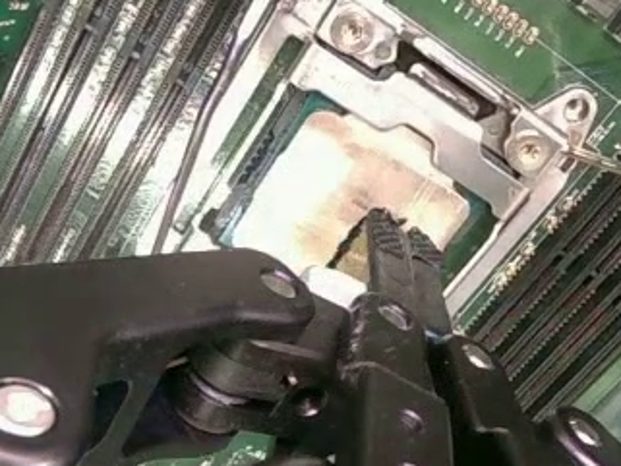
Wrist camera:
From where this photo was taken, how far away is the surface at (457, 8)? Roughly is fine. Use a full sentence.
The camera sees the surface at (457, 8) at a depth of 16cm.
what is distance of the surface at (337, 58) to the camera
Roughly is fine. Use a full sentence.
Seen from the camera, the surface at (337, 58) lies at a depth of 16cm.
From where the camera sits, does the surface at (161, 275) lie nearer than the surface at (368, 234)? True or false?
True.
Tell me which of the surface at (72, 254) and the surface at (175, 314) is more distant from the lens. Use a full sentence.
Of the two, the surface at (72, 254) and the surface at (175, 314), the farther is the surface at (72, 254).
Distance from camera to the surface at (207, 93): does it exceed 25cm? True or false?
False.
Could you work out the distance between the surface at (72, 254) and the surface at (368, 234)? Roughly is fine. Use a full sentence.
Taking depth into account, the surface at (72, 254) and the surface at (368, 234) are 7cm apart.
